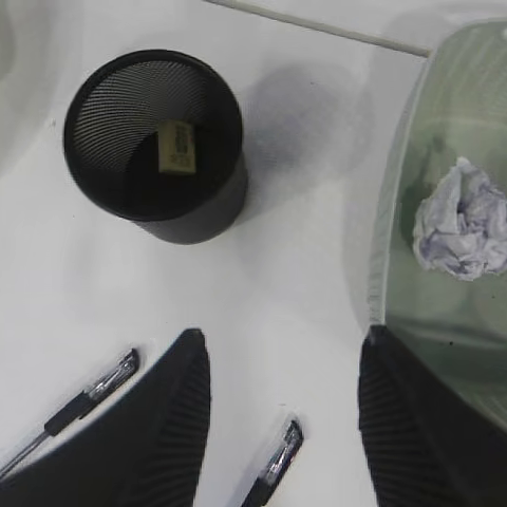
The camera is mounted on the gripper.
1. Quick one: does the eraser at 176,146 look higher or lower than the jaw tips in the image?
higher
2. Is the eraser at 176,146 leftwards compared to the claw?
yes
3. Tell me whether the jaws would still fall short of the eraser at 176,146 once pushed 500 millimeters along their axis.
no
